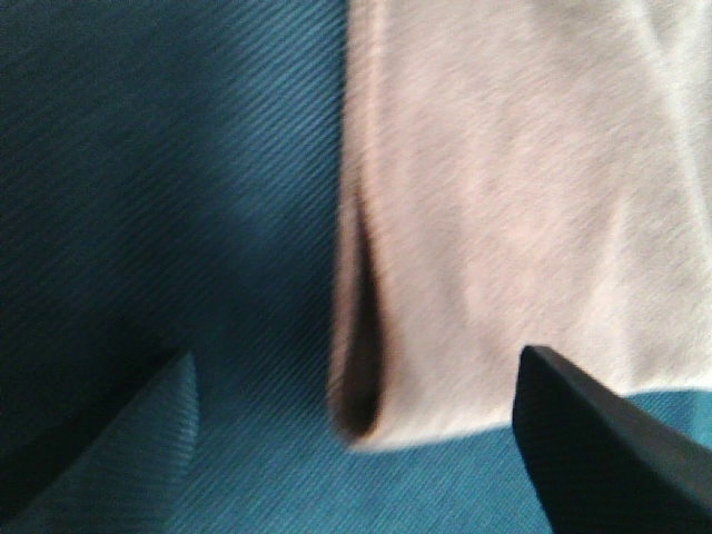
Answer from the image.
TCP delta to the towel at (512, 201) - Right by 2 inches; up by 1 inch; forward by 2 inches
